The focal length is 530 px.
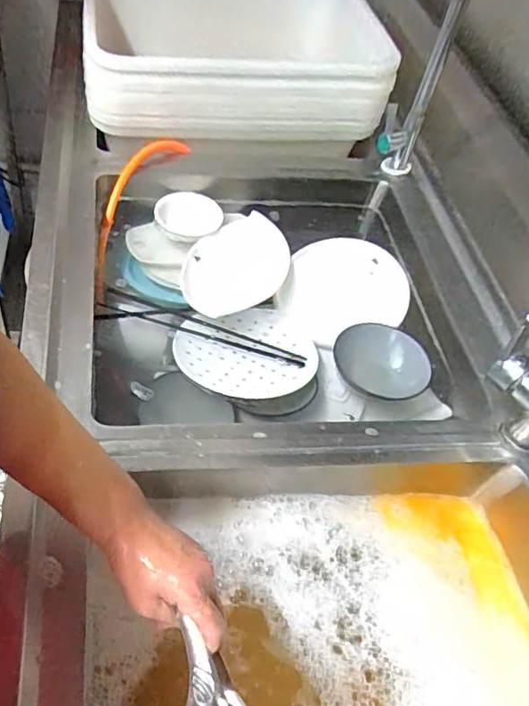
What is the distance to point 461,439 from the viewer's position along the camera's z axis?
67.1cm

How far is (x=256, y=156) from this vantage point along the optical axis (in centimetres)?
100.4

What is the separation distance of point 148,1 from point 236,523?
1051mm

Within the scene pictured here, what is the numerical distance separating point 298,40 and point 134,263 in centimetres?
56.1

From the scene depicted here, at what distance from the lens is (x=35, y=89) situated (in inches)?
57.87

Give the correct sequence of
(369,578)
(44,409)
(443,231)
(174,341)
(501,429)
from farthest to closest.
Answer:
(443,231) > (174,341) > (501,429) > (369,578) > (44,409)

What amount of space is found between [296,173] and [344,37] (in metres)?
0.23

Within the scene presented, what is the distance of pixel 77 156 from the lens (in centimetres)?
94.0

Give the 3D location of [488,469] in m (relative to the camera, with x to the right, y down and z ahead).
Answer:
(0.262, 0.152, 0.684)

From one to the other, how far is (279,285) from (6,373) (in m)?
0.51

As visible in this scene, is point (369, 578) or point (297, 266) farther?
point (297, 266)

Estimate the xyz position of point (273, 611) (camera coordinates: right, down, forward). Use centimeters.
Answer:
(1.0, 29.7, 56.6)

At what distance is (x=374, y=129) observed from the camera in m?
1.07

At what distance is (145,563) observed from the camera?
0.39m

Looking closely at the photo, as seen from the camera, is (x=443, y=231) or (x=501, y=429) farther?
(x=443, y=231)

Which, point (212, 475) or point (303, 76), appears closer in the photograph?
point (212, 475)

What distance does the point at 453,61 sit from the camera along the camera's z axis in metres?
0.98

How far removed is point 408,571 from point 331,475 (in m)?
0.14

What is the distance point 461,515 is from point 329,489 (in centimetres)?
16.9

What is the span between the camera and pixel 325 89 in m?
1.02

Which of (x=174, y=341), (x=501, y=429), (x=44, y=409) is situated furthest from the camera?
(x=174, y=341)

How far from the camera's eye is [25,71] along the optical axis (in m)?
1.46

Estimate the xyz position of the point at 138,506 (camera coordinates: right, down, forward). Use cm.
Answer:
(-10.4, 12.8, 40.6)
